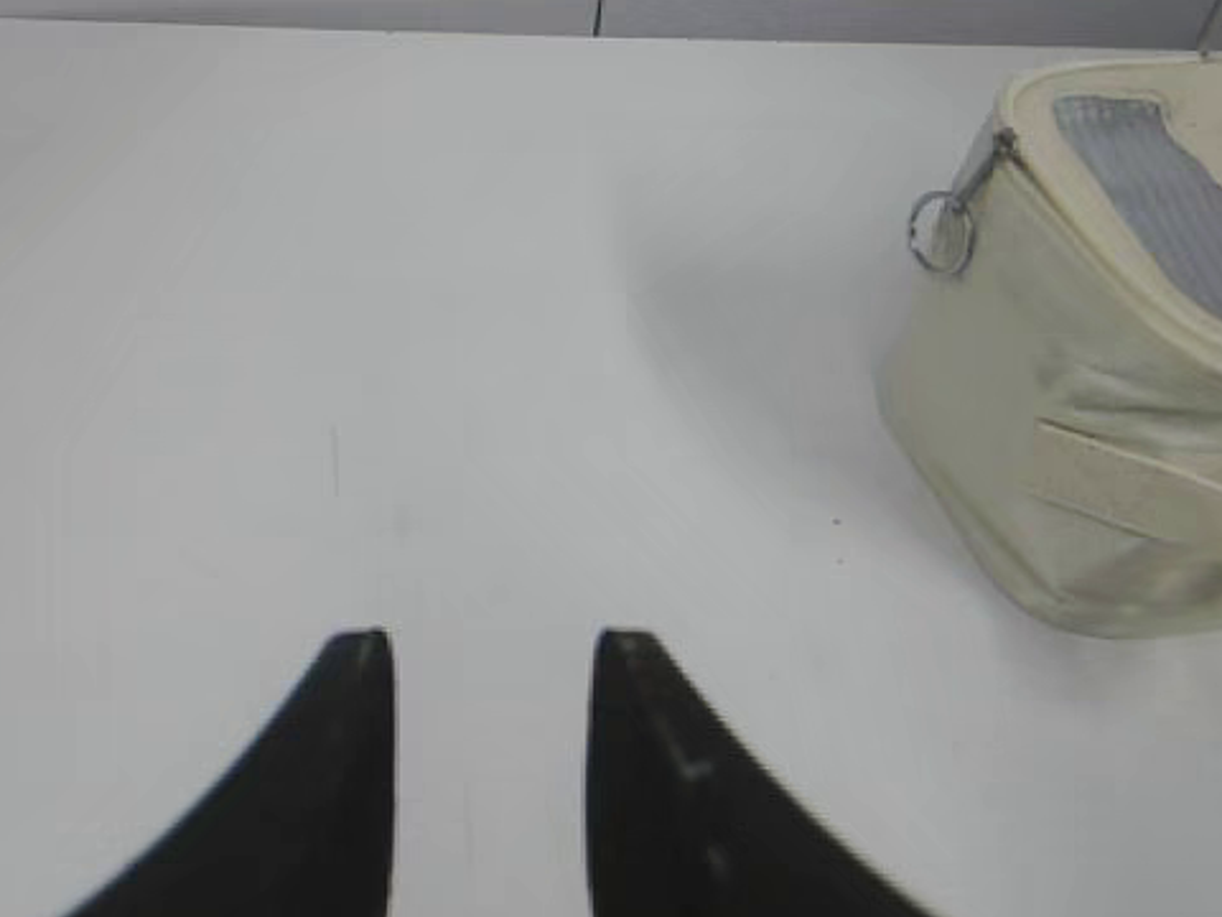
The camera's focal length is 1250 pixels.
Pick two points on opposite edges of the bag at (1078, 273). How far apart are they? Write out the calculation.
True span ≈ 19.5 cm
Edge pixels: (1078, 67), (1078, 630)
Span in pixels = 630 − 67 = 563 px
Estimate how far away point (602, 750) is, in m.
0.105
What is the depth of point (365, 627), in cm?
43.1
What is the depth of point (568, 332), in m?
0.545
